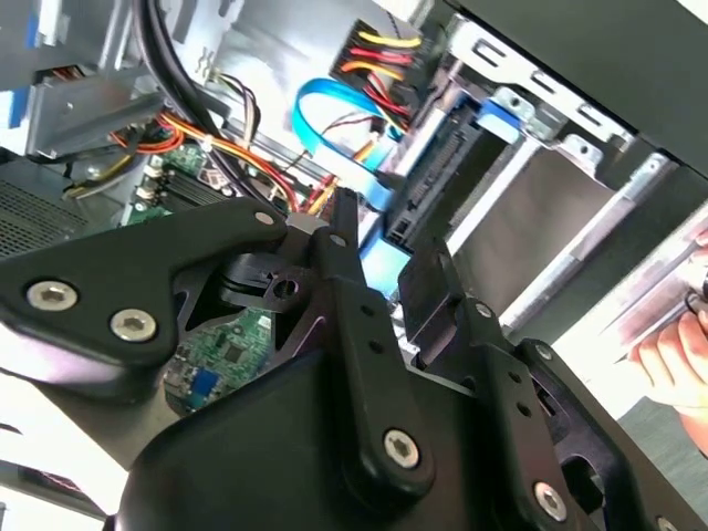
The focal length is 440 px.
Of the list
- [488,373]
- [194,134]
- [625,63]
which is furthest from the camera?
[194,134]

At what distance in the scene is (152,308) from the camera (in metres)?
0.07

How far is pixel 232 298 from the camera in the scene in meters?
0.11

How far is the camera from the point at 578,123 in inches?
6.77

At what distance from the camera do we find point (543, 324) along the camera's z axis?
200mm

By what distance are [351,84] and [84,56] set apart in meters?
0.15

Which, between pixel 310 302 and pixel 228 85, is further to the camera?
pixel 228 85

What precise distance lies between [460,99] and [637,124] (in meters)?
0.07

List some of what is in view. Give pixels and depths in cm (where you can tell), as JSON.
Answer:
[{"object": "bracket", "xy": [500, 114], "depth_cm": 16.9}, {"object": "looped light-blue data cable", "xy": [304, 123]}]

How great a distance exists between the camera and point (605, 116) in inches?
6.24

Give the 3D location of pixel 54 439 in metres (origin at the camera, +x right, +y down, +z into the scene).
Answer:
(-0.044, 0.026, 0.064)

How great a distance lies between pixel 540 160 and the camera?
0.971 feet

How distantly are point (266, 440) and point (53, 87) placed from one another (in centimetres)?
19.4

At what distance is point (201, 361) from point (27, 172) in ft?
0.73

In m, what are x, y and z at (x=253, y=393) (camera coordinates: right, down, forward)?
(-0.016, 0.021, 0.071)

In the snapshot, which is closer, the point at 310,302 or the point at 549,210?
the point at 310,302

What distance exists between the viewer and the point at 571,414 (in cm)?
10.5

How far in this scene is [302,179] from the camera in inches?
13.74
